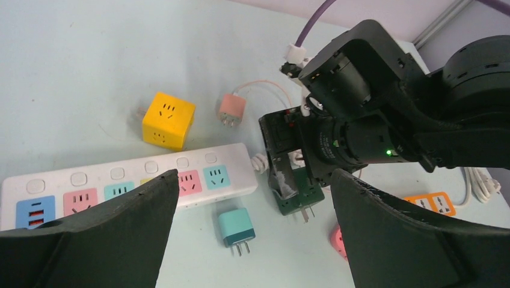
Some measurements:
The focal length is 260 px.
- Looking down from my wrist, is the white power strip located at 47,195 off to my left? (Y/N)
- Y
